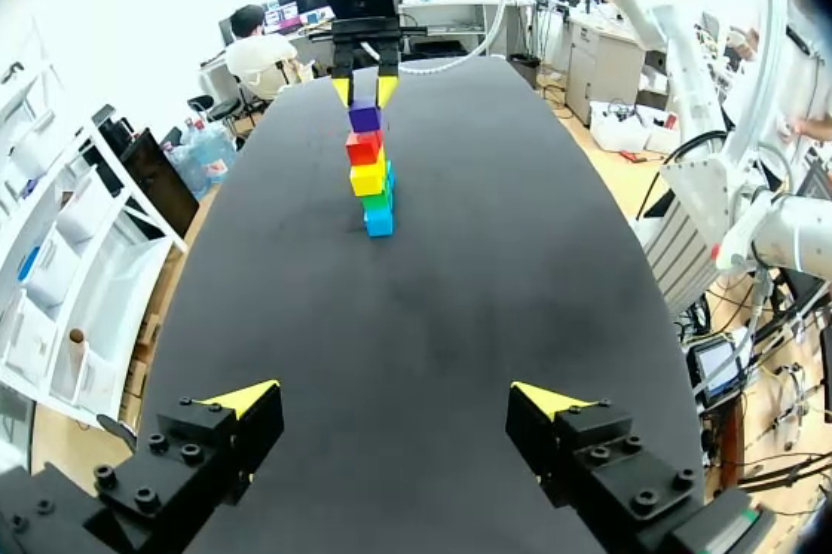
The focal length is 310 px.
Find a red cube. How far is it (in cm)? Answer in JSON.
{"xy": [364, 146], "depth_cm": 32.5}
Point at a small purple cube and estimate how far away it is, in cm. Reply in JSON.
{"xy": [364, 113], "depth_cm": 31.5}
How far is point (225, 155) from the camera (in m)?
1.923
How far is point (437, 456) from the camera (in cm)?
24.4
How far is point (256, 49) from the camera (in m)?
1.512
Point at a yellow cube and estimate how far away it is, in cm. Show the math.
Pixel: (367, 177)
Edges: (349, 176), (386, 170)
Apparent size = √((386 - 349)² + (176 - 170)²) = 37 px
Actual size ≈ 4.3 cm
Depth = focal length · actual size / apparent size = 310 · 4.3 / 37 = 36.0 cm
